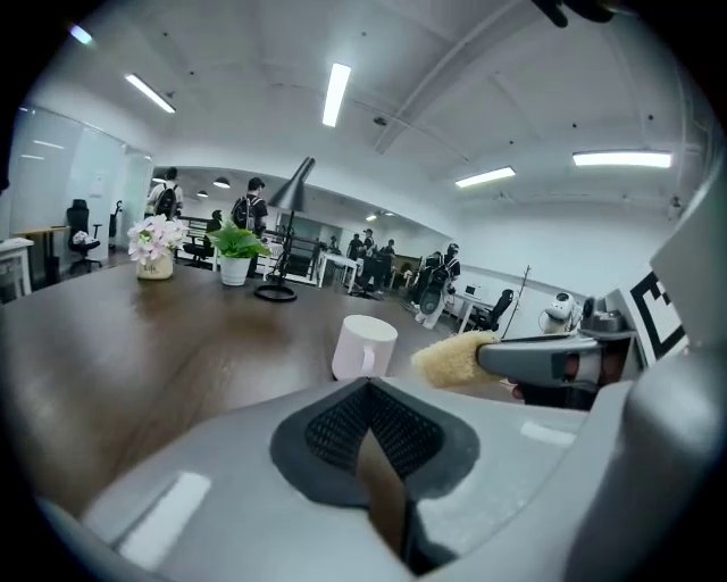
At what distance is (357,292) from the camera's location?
143.03 inches

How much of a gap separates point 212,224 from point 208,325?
3507 mm

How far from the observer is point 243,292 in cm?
46.8

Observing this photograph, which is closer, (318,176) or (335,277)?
(318,176)

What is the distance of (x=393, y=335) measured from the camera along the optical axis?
0.233 m

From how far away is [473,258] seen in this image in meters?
3.714

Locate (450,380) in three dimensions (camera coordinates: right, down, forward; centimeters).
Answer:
(8.4, 8.6, 15.1)

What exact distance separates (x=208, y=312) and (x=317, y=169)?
3.961m

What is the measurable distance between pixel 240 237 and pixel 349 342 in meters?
0.522

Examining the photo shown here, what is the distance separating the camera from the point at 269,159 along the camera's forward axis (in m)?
2.791

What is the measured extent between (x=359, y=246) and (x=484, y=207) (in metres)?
3.258

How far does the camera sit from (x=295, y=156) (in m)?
2.900

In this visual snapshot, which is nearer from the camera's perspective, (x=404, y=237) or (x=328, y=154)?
(x=328, y=154)

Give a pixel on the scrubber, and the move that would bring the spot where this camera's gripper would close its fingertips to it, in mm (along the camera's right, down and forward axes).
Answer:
(456, 358), offset (80, 9, 40)

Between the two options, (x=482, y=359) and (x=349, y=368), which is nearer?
(x=482, y=359)

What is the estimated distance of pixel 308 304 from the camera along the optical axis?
540mm

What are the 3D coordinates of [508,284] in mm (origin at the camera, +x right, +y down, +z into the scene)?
(2870, -193, 2876)

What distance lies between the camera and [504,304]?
2.477 m
